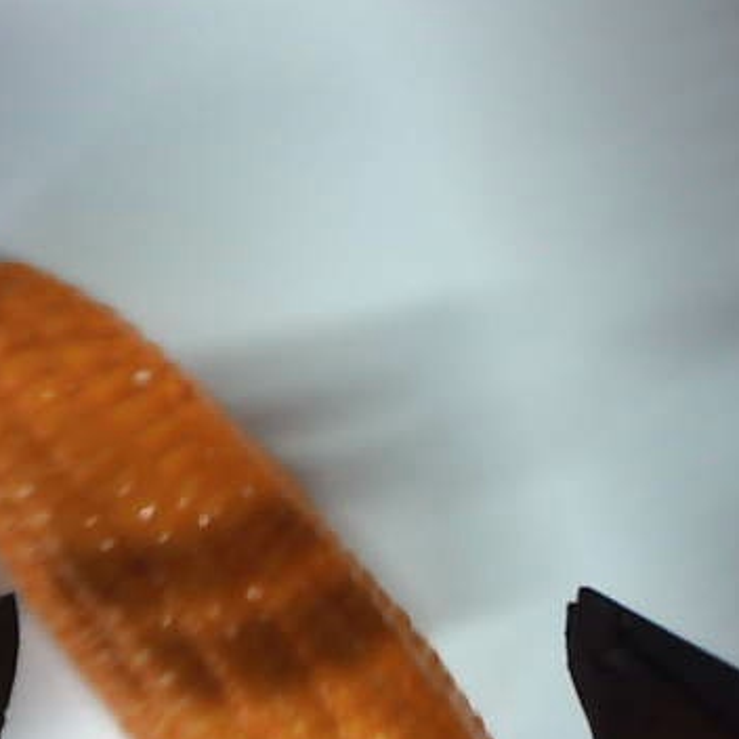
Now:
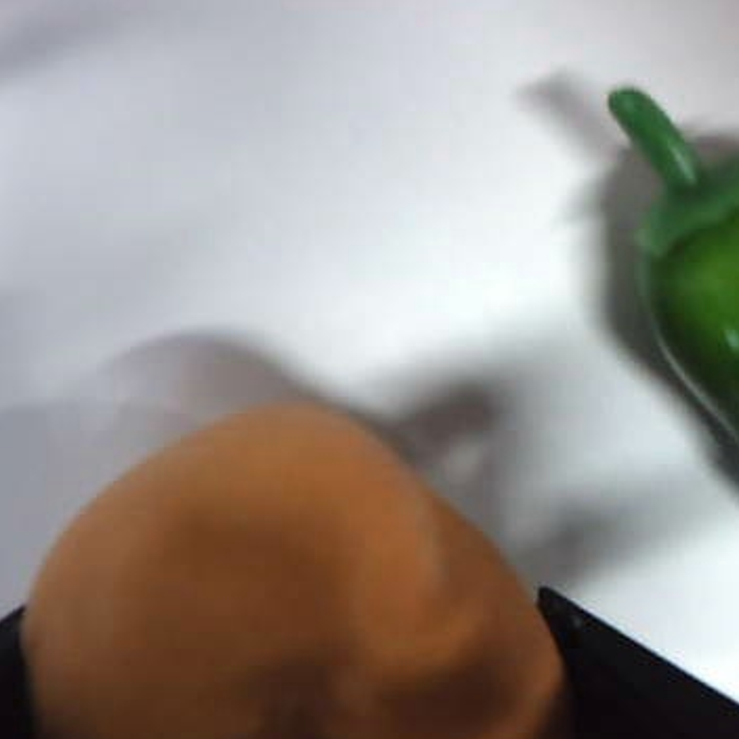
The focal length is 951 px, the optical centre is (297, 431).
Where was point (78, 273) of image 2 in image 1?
out of view
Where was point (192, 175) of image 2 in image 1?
out of view
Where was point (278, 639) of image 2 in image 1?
out of view
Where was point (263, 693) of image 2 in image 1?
out of view
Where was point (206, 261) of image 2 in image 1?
out of view
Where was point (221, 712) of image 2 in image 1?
out of view
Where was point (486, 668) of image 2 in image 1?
moved
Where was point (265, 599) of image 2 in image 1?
out of view
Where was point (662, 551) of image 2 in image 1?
out of view
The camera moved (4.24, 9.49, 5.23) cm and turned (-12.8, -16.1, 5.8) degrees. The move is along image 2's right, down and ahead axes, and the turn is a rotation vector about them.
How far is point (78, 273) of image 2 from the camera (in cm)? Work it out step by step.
In image 1: out of view, so can't triangulate
Depth by eye ~ 14.9 cm
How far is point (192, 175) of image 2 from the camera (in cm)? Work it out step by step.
In image 1: out of view, so can't triangulate
Depth by eye ~ 14.8 cm
